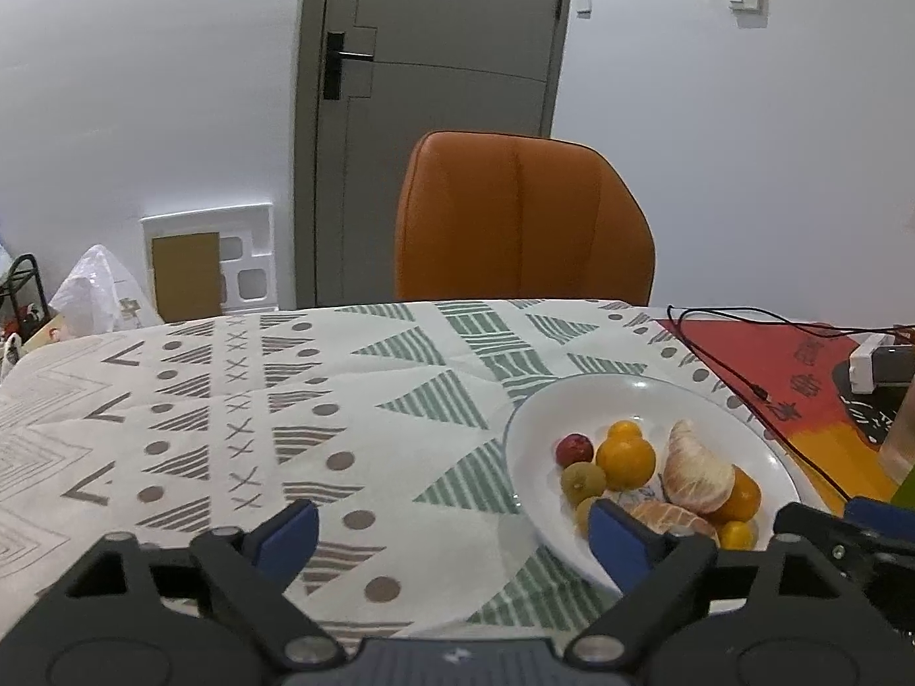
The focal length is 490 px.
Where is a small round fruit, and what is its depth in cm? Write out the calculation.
Pixel: (583, 480)
Endpoints: (562, 490), (603, 472)
Span in pixels = √((603 − 562)² + (490 − 472)²) = 45 px
Actual span ≈ 2.7 cm
Distance from the camera = focal length × actual span ÷ span in pixels = 490 × 2.7 ÷ 45 = 29.4 cm
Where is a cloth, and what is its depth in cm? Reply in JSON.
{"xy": [374, 412], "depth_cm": 34.1}
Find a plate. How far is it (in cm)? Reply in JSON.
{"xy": [579, 403], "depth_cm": 34.2}
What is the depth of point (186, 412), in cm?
32.4
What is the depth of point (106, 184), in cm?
120.7
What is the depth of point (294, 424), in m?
0.320
